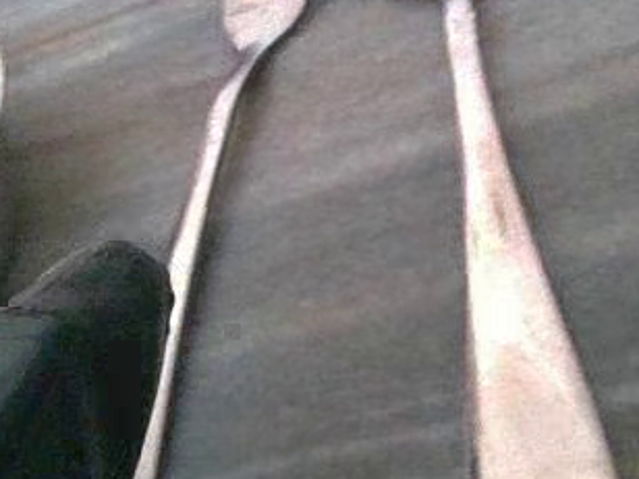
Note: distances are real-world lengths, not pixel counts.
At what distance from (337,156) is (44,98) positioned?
0.090 metres

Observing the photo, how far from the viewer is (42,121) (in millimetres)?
193

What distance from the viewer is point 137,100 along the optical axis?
0.588ft

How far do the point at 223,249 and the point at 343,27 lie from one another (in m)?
0.052

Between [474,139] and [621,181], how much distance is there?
0.023 meters

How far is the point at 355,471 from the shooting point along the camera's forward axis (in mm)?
106

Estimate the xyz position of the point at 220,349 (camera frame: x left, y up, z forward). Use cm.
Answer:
(1.5, -1.7, 12.8)

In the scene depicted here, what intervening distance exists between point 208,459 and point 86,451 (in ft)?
0.139

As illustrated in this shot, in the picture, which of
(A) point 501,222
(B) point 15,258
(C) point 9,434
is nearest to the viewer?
(C) point 9,434

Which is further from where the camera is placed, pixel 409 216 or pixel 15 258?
pixel 15 258

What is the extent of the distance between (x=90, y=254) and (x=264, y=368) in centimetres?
3.7

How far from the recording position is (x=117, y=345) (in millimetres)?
84

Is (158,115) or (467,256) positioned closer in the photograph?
(467,256)

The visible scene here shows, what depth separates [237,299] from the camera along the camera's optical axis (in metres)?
0.132

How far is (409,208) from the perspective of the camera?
0.417 ft

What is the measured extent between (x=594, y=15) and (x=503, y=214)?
1.65 inches

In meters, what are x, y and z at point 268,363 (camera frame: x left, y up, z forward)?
(0.007, -0.018, 0.122)

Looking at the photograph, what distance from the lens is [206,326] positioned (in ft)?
0.432

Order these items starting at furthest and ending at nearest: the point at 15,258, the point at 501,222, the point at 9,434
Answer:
the point at 15,258 > the point at 501,222 > the point at 9,434

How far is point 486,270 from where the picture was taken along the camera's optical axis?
0.111 meters

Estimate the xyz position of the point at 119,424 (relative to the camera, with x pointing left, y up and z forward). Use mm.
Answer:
(20, -19, 86)

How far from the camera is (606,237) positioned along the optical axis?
10.9 centimetres
